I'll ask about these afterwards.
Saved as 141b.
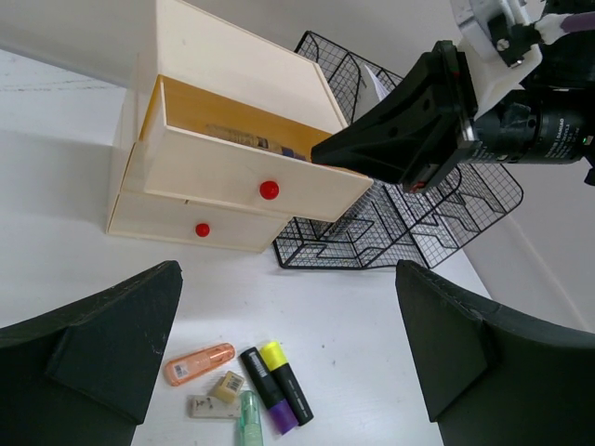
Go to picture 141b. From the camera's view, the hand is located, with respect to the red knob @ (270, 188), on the right.
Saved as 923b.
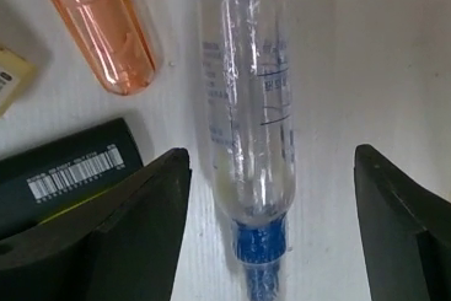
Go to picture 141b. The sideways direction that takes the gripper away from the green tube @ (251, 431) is right.
